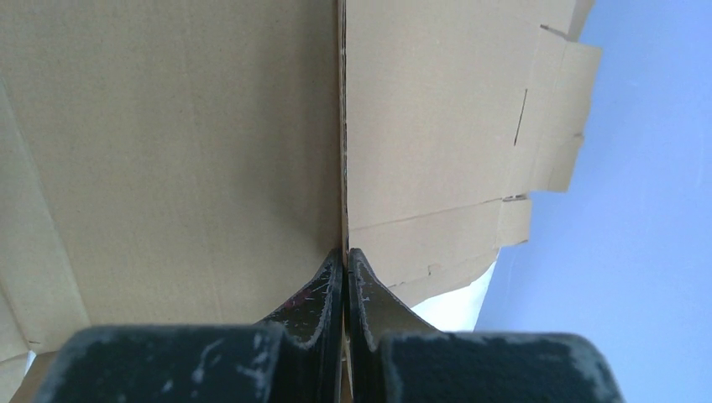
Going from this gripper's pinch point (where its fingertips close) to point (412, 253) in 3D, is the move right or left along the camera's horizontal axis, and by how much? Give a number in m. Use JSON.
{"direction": "right", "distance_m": 0.054}

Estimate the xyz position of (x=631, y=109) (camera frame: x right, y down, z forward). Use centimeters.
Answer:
(35.0, -12.0, 45.5)

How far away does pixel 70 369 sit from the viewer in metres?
0.031

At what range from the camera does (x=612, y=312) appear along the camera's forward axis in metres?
0.449

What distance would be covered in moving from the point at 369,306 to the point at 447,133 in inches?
9.98

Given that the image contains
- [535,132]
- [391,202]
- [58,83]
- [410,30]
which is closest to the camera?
[58,83]

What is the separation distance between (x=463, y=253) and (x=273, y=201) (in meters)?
0.237

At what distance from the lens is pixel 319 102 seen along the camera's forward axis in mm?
212

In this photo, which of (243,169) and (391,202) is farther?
(391,202)

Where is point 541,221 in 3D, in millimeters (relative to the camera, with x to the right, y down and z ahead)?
(266, 25, 518)

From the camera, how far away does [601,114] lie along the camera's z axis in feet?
1.571

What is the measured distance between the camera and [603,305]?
456 millimetres

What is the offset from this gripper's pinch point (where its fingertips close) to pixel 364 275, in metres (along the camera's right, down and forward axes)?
(0.007, 0.001, -0.041)

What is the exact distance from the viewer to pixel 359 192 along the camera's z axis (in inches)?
10.07

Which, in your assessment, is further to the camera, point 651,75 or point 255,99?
point 651,75

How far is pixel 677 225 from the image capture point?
41.2cm

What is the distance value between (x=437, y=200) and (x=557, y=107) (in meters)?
0.223

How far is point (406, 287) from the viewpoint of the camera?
0.328 m

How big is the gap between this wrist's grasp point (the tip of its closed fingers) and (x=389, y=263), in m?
0.158

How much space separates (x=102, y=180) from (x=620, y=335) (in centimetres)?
55.0

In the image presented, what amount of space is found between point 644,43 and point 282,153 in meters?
0.504

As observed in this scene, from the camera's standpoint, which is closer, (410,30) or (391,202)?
(410,30)

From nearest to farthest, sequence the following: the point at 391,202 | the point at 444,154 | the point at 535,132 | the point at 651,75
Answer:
the point at 391,202, the point at 444,154, the point at 535,132, the point at 651,75

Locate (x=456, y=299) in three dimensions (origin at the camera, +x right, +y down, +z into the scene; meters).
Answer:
(0.125, 0.120, 0.455)

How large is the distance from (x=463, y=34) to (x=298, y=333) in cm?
29.4

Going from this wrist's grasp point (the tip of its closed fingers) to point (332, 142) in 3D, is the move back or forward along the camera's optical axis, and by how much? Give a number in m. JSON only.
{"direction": "forward", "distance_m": 0.068}

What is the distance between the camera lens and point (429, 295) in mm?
358
